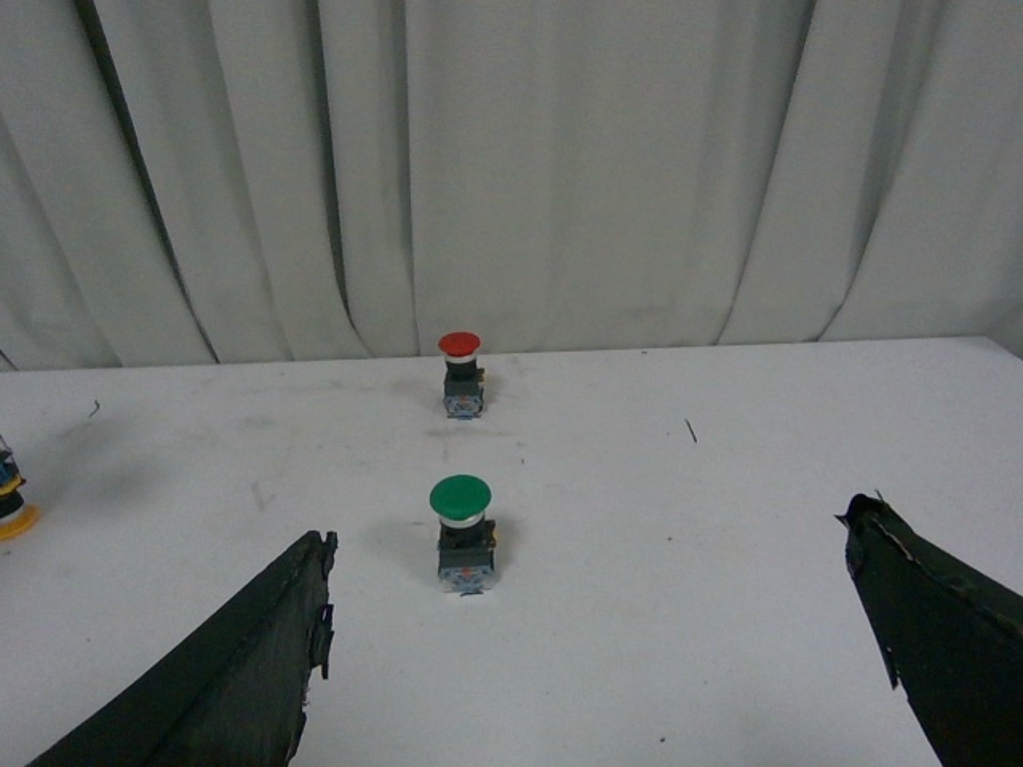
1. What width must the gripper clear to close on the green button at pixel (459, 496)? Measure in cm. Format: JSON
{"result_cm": 3.5}
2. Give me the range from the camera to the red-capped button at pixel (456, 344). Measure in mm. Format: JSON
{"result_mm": 581}
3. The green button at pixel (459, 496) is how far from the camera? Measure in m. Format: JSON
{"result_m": 0.398}
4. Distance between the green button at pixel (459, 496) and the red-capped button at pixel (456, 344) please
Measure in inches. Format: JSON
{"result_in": 8.4}
